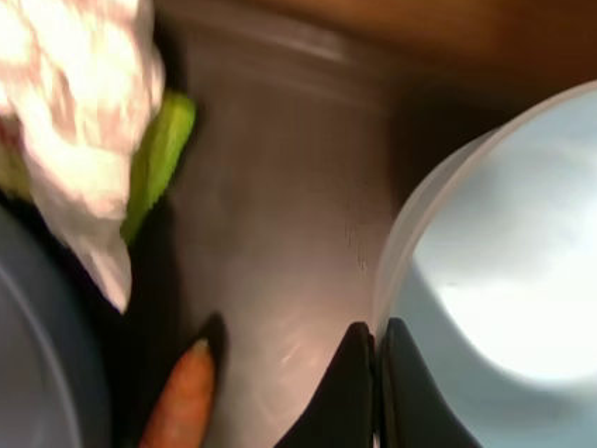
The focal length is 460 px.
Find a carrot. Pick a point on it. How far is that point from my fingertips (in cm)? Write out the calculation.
Where the fingertips would meet: at (362, 360), depth ≈ 9.5 cm
Carrot: at (178, 420), depth ≈ 15.5 cm
Forward = object depth − fingertip depth = 15.5 − 9.5 = 6.0 cm
Right of the fingertips ≈ -6.3 cm
Down from the fingertips ≈ 4.3 cm
Distance = √(forward² + right² + down²) = √(6.0² + (-6.3)² + 4.3²) = 9.7 cm
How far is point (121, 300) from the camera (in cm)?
14.1
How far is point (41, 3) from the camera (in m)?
0.128
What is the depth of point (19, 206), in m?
0.155
